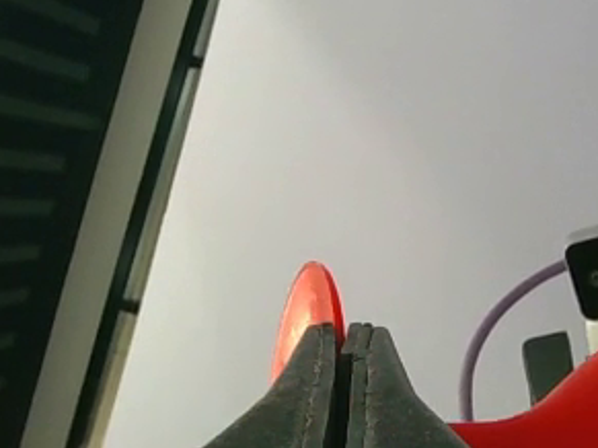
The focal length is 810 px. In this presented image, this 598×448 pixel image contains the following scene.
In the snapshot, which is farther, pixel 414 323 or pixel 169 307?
pixel 169 307

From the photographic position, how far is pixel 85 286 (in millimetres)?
2735

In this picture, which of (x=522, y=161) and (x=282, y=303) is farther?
(x=282, y=303)

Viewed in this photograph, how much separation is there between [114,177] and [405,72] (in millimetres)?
2056

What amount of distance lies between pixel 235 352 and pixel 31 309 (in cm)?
203.3

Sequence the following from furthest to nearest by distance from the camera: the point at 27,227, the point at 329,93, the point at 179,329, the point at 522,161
the point at 27,227
the point at 179,329
the point at 329,93
the point at 522,161

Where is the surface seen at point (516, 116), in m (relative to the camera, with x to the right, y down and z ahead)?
(0.205, -0.101, 0.741)

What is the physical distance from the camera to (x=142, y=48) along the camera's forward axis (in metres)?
2.674

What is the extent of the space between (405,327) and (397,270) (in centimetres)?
5.7

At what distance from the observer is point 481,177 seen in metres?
0.753

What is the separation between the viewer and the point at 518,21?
0.737m

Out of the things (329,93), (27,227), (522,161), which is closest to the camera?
(522,161)

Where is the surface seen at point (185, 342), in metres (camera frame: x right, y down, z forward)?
(-0.115, 0.123, 0.856)

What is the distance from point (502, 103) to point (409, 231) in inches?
5.90

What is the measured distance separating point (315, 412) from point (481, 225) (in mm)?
679

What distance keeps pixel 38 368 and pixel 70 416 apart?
0.191 metres

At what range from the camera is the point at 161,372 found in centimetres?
86.6

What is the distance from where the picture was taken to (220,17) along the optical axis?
0.831 meters

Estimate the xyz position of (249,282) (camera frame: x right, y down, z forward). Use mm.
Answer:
(-48, 60, 831)

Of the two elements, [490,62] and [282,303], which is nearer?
[490,62]

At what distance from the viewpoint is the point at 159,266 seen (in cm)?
86.3

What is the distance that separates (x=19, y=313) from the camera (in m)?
2.670

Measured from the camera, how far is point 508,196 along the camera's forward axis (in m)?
0.746
